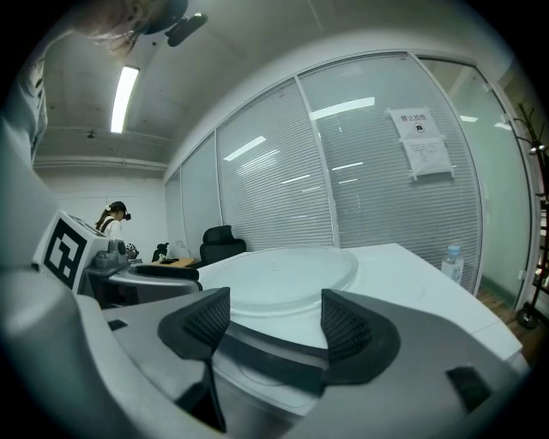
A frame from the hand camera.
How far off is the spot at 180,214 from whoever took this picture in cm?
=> 195.2 cm from the camera.
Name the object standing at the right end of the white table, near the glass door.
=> a clear plastic bottle with a blue cap
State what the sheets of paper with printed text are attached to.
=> the glass partition
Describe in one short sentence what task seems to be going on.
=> A gripper is held open in front of a round white disc on a white table, perhaps to grasp it.
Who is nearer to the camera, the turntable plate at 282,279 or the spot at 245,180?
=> The turntable plate at 282,279, I think.
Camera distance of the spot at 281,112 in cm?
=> The camera is 87.3 cm from the spot at 281,112.
